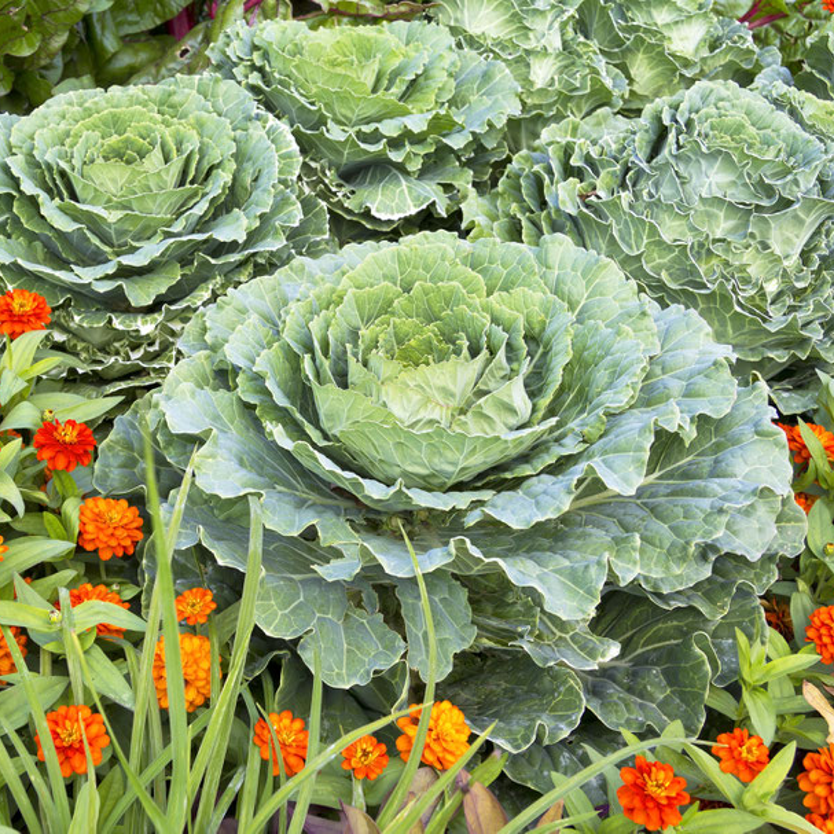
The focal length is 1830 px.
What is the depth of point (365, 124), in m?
1.578
